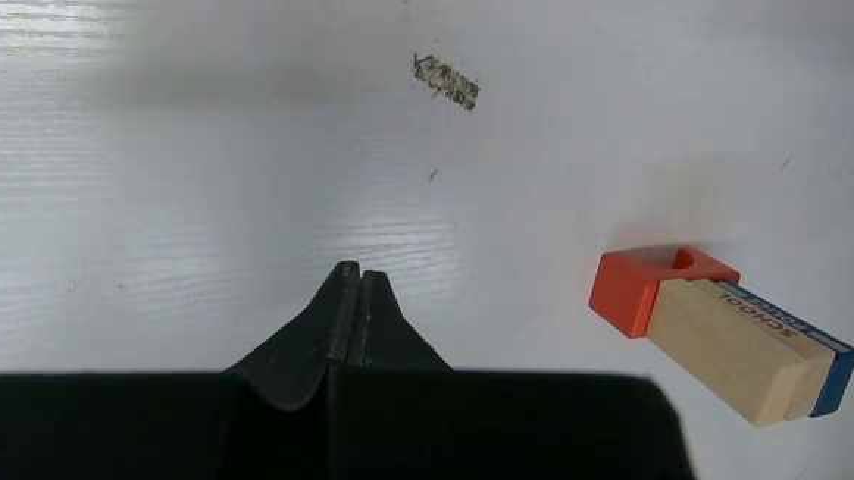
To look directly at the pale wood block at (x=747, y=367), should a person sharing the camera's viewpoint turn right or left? Right
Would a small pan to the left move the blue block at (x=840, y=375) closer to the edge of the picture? Yes
